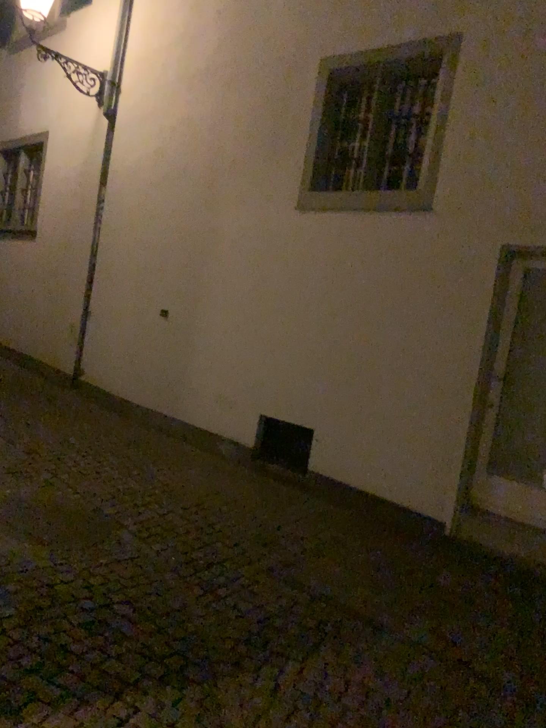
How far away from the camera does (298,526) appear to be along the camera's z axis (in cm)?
431

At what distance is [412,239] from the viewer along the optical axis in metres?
4.57

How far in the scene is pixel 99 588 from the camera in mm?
3129

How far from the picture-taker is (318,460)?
5.00 metres

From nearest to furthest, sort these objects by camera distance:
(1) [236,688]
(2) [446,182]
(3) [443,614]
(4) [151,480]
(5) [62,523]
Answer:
(1) [236,688] < (3) [443,614] < (5) [62,523] < (2) [446,182] < (4) [151,480]

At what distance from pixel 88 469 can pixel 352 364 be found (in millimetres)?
2298

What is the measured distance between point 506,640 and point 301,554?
127 centimetres

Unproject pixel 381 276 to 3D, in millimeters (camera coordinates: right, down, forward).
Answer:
(849, -624, 4707)

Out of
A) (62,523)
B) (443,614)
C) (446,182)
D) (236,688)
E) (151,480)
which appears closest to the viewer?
(236,688)

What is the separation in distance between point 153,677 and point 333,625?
1022 mm

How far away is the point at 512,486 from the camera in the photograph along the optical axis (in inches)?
167

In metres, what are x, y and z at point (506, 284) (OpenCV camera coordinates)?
(1.62, -0.50, 4.18)

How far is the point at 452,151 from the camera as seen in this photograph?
4.40 metres

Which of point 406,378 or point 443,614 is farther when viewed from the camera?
point 406,378

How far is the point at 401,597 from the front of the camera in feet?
11.4

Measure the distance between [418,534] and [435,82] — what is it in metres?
3.38

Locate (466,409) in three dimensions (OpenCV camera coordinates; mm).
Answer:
(1383, 380, 4301)

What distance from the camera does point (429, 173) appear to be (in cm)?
448

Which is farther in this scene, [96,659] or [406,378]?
[406,378]

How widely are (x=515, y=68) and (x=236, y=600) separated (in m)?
3.87

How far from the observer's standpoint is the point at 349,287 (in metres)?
4.86

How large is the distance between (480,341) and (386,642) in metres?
2.18

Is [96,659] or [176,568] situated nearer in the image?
[96,659]
